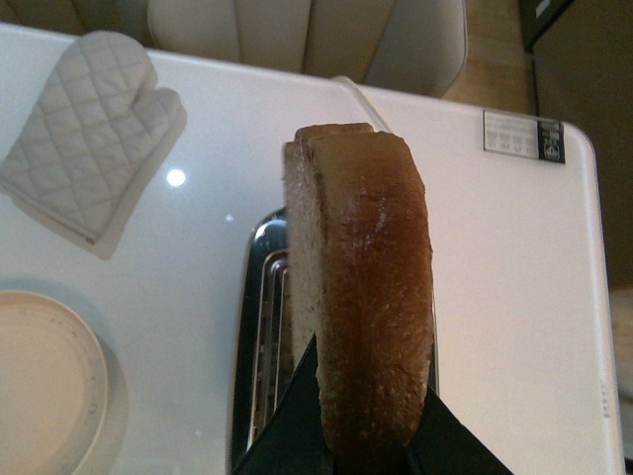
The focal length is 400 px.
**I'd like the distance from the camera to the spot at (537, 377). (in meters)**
~0.515 m.

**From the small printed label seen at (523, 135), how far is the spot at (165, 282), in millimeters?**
~569 mm.

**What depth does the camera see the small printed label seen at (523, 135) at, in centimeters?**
~61.2 cm.

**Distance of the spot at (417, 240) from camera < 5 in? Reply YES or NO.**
YES.

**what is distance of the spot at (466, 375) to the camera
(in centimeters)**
~50.3 cm.

